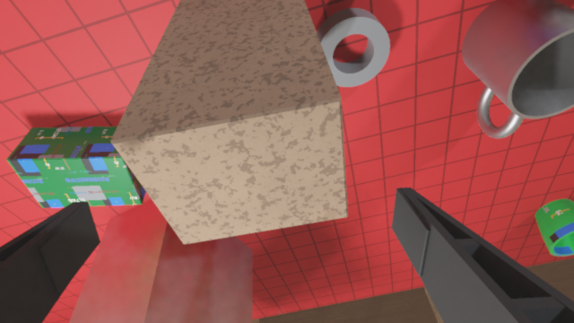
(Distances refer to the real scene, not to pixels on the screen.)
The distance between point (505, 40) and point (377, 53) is 8.6 centimetres.
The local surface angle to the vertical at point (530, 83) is 1°.
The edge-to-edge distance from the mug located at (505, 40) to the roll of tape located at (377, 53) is 6.9 centimetres.
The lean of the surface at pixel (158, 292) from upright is 0°.
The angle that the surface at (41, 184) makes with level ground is 0°.
